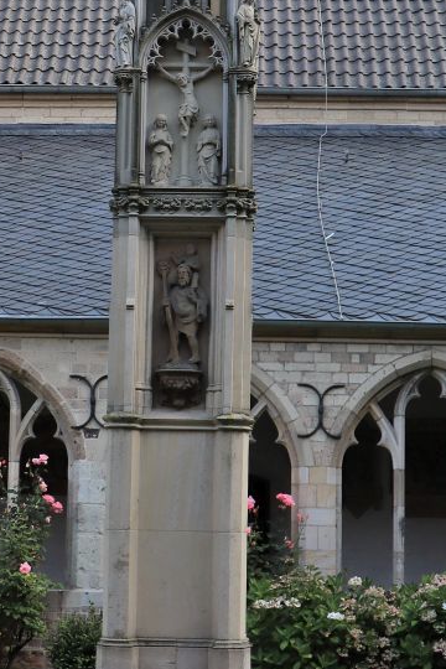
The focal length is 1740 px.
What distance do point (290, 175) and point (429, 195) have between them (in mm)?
1715

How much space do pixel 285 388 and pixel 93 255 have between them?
2.63 metres

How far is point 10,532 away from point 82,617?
3.80ft

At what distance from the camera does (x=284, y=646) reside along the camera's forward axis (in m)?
15.9

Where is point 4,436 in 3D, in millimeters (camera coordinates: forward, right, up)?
(20648, -2596, -1213)

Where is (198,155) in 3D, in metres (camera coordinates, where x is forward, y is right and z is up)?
(10.30, -0.14, 1.06)

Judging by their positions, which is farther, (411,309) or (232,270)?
(411,309)

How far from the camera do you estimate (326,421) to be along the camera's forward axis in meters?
17.6

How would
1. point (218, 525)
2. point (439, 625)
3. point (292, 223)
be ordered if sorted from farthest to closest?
point (292, 223)
point (439, 625)
point (218, 525)

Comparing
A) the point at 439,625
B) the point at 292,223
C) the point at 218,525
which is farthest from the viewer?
the point at 292,223

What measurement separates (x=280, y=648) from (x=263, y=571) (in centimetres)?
145

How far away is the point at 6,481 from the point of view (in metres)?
18.4

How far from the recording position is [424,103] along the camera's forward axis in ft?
73.9

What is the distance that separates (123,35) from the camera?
1036cm

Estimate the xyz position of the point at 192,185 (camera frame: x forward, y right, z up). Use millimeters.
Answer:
(10243, -179, 878)

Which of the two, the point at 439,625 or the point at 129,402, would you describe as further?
the point at 439,625

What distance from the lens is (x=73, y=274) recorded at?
1823 cm

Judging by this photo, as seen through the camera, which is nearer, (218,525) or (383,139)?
(218,525)

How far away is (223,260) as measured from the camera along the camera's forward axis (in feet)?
33.3

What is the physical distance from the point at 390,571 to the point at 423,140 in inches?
219

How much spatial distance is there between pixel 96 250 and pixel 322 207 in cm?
293

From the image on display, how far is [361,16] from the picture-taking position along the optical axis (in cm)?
2379

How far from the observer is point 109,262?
61.3 feet
